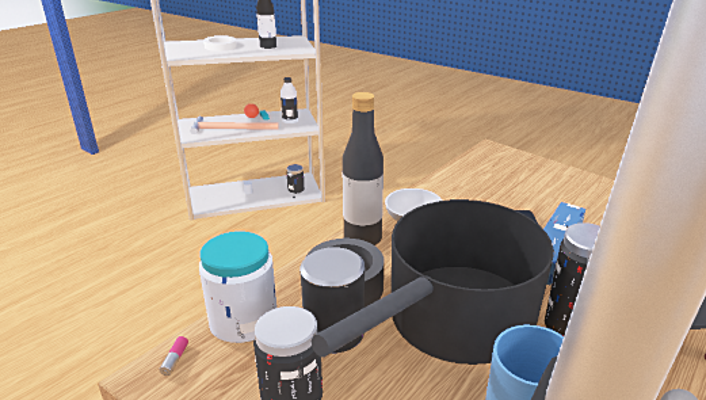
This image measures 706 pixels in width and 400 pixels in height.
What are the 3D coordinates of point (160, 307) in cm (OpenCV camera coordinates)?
(-58.7, 33.3, 191.7)

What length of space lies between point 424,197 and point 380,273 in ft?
0.842

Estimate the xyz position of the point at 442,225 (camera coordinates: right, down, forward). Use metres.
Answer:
(0.126, 0.036, 0.822)

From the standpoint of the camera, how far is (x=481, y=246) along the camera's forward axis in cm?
83.3

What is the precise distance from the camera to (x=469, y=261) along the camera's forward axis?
0.851 metres

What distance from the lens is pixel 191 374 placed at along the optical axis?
0.697m

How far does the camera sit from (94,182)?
2.617 metres

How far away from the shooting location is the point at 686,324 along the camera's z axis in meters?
0.332

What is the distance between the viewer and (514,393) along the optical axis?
568mm

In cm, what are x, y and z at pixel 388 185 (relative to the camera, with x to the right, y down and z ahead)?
(16.0, -6.4, 259.1)

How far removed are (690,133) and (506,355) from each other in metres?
0.417

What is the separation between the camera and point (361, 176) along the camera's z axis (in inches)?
33.49

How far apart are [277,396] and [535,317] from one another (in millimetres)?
321

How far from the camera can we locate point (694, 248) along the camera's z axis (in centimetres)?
29.8

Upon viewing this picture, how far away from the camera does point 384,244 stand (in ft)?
3.010
